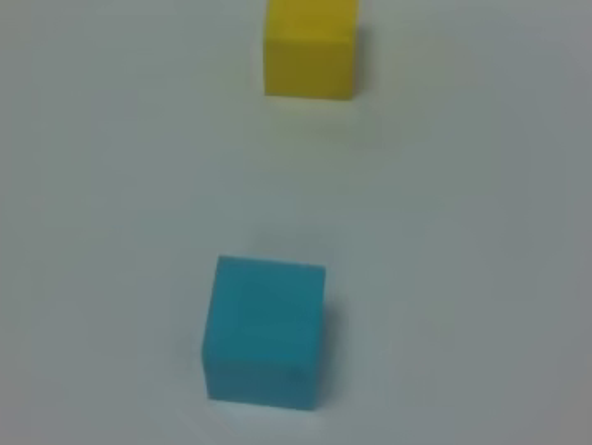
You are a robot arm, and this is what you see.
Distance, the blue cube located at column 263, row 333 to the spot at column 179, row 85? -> Around 15.9 centimetres.
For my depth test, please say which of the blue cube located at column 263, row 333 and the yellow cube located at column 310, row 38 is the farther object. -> The yellow cube.
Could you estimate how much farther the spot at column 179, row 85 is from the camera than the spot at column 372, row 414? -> Around 9.0 centimetres.
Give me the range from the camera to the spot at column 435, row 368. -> Around 37.9 centimetres.
